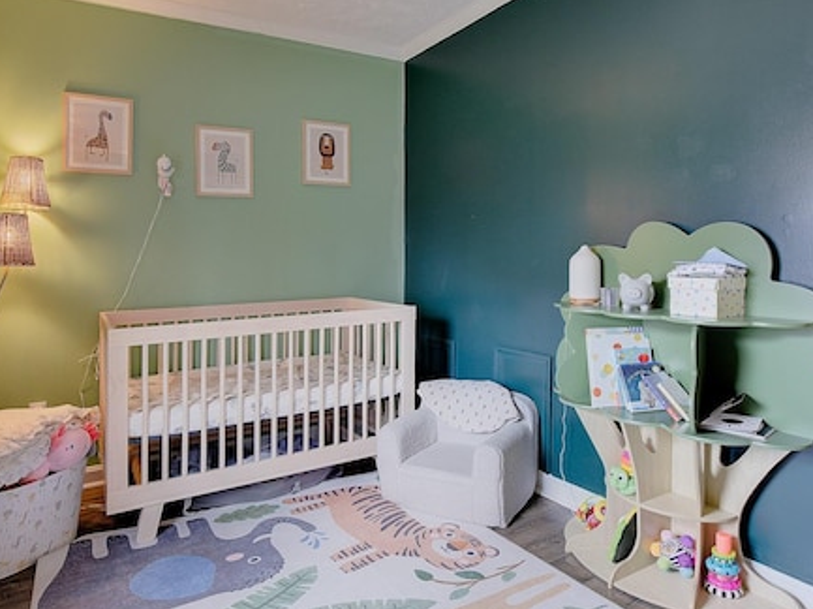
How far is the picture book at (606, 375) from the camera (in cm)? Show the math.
Endpoints: (618, 327), (618, 406)
True size: about 31.1 cm
Size in the image = 406 - 327 = 79 px
Focal length: about 560 px
Distance from the camera = focal length * true size / size in the image = 560 * 31.1 / 79 = 220.5 cm
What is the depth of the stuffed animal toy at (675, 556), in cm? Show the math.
Endpoints: (672, 530), (672, 572)
True size: about 14.7 cm
Size in the image = 572 - 530 = 42 px
Distance from the camera = focal length * true size / size in the image = 560 * 14.7 / 42 = 196.0 cm
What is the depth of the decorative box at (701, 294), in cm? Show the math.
Endpoints: (667, 296), (746, 296)
True size: about 26.0 cm
Size in the image = 746 - 667 = 79 px
Distance from the camera = focal length * true size / size in the image = 560 * 26.0 / 79 = 184.3 cm
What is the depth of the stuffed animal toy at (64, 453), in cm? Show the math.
Endpoints: (88, 421), (34, 482)
True size: about 31.2 cm
Size in the image = sqrt((88 - 34)^2 + (482 - 421)^2) = 81 px
Distance from the camera = focal length * true size / size in the image = 560 * 31.2 / 81 = 215.7 cm
